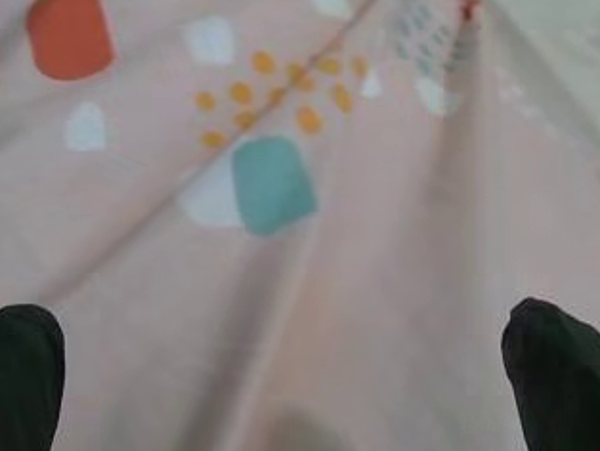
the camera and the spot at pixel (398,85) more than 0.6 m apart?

Nope

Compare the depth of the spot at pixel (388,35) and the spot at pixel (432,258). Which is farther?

The spot at pixel (388,35)

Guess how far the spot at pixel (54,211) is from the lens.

0.165 m

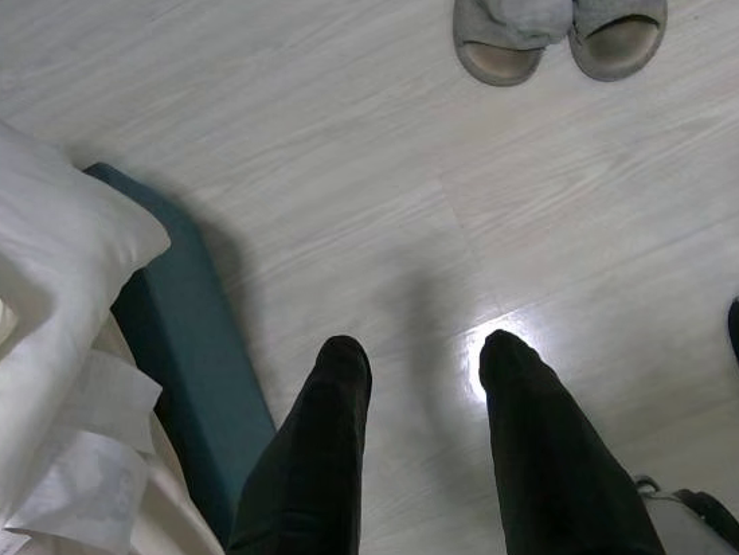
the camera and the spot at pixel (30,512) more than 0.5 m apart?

Nope

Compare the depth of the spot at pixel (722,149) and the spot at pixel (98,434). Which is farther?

The spot at pixel (722,149)

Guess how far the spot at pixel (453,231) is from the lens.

0.670 m

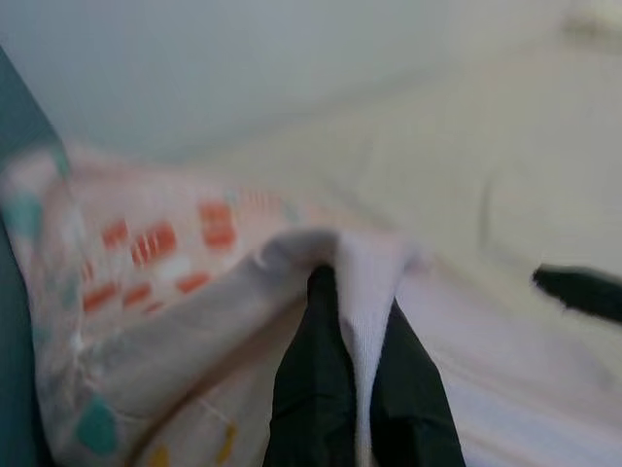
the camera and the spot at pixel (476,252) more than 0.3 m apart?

Yep

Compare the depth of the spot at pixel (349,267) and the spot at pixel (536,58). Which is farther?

The spot at pixel (536,58)

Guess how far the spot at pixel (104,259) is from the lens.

0.234 m

